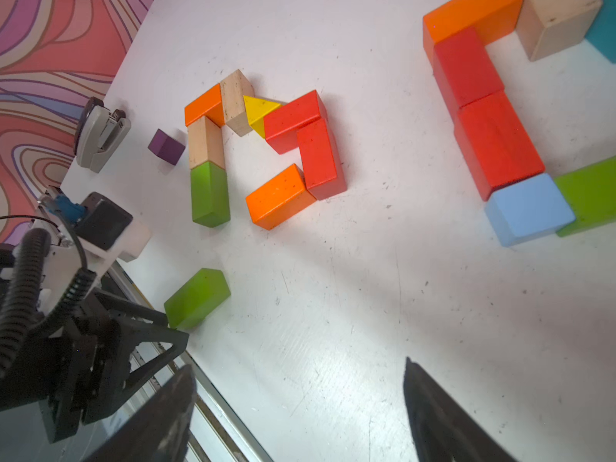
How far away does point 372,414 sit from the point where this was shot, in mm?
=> I'd estimate 193 mm.
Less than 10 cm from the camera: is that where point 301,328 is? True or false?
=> False
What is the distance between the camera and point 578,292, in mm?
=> Approximately 164 mm.
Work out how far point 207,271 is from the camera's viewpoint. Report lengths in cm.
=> Roughly 26.6 cm from the viewpoint.
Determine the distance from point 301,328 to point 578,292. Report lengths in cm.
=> roughly 19.2 cm
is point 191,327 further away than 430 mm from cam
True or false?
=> False
